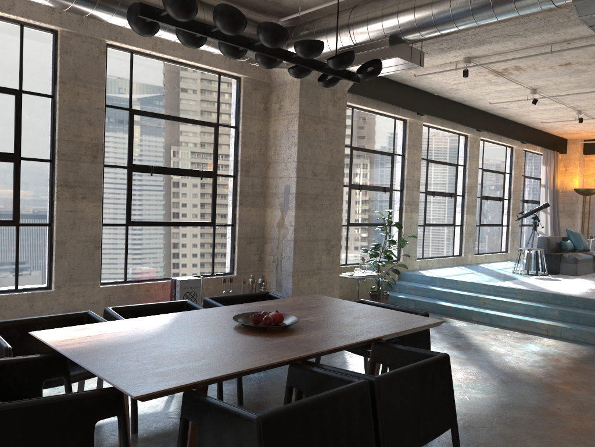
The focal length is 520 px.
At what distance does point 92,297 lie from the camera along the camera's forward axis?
533 cm

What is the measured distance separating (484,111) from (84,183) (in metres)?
8.33

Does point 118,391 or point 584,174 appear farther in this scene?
point 584,174

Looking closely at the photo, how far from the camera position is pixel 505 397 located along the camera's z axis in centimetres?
434

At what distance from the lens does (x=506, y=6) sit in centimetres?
417

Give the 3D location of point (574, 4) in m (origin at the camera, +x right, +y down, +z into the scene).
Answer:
(2.05, -1.62, 3.81)

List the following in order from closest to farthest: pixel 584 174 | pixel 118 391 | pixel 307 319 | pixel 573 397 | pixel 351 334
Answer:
pixel 118 391 → pixel 351 334 → pixel 307 319 → pixel 573 397 → pixel 584 174

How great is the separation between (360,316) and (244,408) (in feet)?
3.71

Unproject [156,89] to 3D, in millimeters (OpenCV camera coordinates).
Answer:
(-1584, -1499, 5794)

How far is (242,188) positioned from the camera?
21.7ft

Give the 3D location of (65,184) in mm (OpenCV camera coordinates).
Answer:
(-2291, -381, 5085)

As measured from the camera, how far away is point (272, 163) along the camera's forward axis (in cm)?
682

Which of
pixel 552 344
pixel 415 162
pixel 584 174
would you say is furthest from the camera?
pixel 584 174

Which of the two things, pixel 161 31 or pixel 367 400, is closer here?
pixel 367 400

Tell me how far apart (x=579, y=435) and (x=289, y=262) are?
373 centimetres

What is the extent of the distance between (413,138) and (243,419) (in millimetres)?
7953

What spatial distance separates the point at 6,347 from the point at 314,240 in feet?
14.2

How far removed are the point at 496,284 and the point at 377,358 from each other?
5330mm

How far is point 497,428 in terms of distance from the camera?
12.2 feet

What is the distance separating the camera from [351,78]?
12.6 feet

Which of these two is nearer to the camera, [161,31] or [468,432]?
[468,432]

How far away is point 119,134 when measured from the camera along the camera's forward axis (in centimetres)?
552

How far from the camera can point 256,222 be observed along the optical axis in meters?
6.82
